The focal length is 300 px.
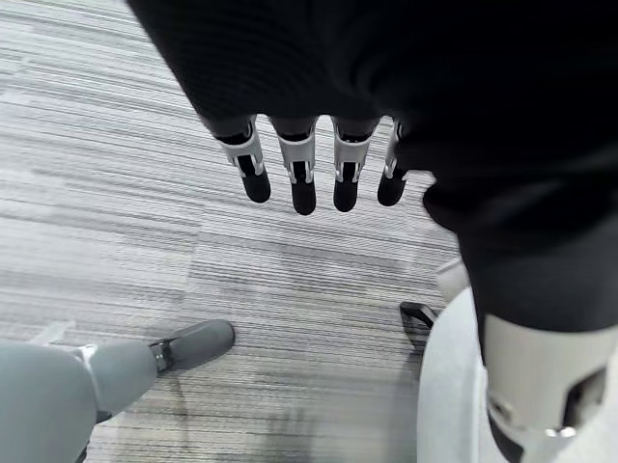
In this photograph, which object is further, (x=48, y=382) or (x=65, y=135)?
(x=65, y=135)

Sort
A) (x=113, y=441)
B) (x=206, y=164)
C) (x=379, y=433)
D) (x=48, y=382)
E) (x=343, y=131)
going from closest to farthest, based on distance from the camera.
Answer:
(x=343, y=131) → (x=48, y=382) → (x=113, y=441) → (x=379, y=433) → (x=206, y=164)

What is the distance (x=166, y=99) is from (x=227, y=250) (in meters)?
0.388

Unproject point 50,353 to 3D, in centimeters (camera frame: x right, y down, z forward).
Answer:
(-18.7, 7.4, 21.3)

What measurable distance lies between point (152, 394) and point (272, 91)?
58.1 cm

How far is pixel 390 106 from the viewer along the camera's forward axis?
0.063 metres

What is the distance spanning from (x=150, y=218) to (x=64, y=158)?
0.673 feet

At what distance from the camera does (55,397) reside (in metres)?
0.197

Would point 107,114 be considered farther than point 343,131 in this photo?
Yes

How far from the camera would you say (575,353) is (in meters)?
0.065

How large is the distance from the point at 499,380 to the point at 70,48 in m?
0.973

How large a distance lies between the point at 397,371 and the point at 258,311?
303 millimetres

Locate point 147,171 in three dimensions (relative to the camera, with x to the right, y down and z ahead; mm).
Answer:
(-344, -159, 619)

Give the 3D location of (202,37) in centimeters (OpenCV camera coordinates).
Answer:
(-2.3, -4.3, 6.1)

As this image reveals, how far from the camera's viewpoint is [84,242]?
0.552 metres

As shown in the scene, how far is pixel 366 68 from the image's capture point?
5.8 cm

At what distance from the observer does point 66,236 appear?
1.800 feet

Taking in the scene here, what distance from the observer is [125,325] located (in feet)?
1.725

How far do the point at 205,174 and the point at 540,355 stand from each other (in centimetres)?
67.2

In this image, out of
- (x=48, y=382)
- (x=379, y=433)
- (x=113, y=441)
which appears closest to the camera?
(x=48, y=382)

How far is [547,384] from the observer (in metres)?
0.071

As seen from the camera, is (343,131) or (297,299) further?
(297,299)

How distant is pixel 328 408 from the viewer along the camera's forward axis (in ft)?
1.834
